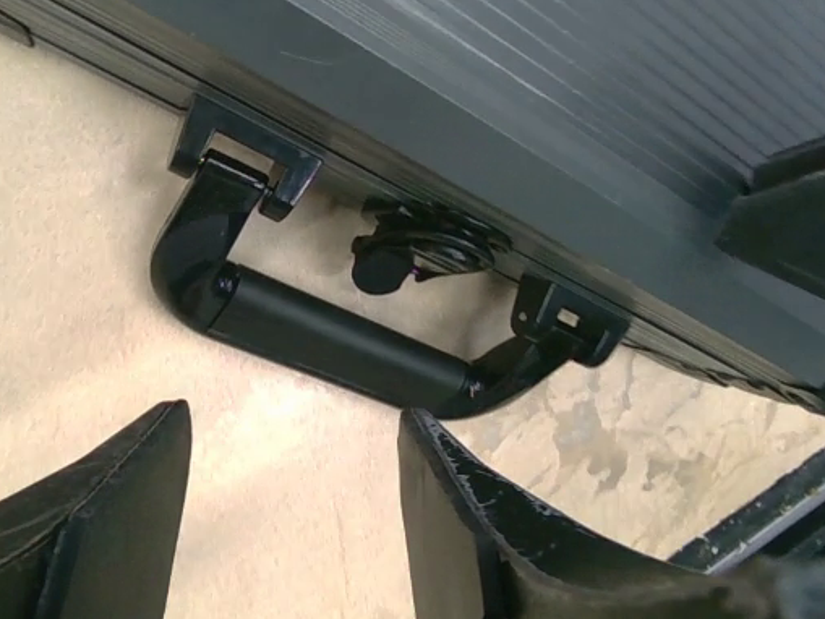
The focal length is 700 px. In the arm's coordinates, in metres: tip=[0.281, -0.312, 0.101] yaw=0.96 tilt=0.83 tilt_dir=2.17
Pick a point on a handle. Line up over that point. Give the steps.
Handle: at (226, 300)
Spot straight below the gripper: (205, 359)
Gap right in the picture ≈ 0.001 m
Gap up in the picture ≈ 0.021 m
Picture right, in the arm's axes = (cos(yaw), sin(yaw)) = (cos(0.96), sin(0.96)) = (0.574, 0.819)
Picture up, in the arm's axes = (-sin(yaw), cos(yaw)) = (-0.819, 0.574)
Move = gap right × picture right + gap up × picture up = 0.001 × (0.574, 0.819) + 0.021 × (-0.819, 0.574) = (-0.017, 0.013) m
New position = tip + move = (0.281, -0.312) + (-0.017, 0.013) = (0.264, -0.299) m
Distance to move = √((-0.017)² + 0.013²) = 0.021 m
Lined up before moving (within 0.02 m)? 0.021 ≥ 0.02, so no
